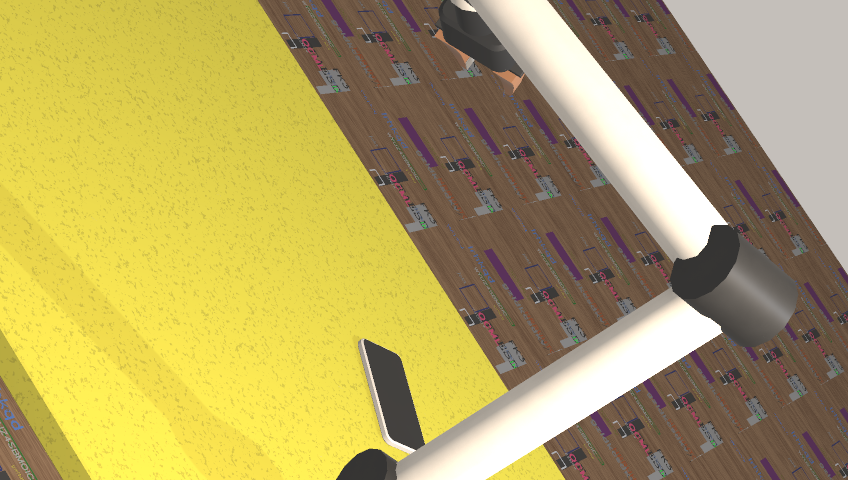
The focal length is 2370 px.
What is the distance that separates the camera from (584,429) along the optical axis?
491.7cm

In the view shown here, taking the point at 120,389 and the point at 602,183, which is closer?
the point at 120,389

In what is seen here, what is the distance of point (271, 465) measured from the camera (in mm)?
2336

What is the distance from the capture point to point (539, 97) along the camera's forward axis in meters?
5.804

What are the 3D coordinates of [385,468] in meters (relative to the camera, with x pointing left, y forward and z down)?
(0.036, 2.225, 0.214)

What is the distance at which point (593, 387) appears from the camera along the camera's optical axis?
211.9 cm

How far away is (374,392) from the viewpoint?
8.418ft

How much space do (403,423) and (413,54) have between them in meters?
2.855

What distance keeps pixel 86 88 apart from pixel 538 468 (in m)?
0.711

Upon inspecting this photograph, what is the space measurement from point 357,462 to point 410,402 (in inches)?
13.86

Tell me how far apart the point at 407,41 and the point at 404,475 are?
3224 millimetres

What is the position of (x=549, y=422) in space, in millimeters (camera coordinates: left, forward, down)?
(-114, 2147, 165)

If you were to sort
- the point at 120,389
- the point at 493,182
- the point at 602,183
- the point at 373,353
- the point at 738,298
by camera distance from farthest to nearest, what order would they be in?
the point at 602,183, the point at 493,182, the point at 373,353, the point at 120,389, the point at 738,298

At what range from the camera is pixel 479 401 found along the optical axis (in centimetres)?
275.8

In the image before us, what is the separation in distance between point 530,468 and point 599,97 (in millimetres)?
728

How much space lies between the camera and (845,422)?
6145 millimetres

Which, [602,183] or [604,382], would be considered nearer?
[604,382]

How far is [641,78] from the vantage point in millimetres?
6471

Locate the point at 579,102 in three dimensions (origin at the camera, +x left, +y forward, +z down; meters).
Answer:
(-0.141, 2.153, -0.125)

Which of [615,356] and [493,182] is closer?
[615,356]

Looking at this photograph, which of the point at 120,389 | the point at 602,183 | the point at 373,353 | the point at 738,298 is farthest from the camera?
the point at 602,183

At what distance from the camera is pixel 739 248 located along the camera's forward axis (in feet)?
6.655

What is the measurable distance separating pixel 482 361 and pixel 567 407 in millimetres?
692
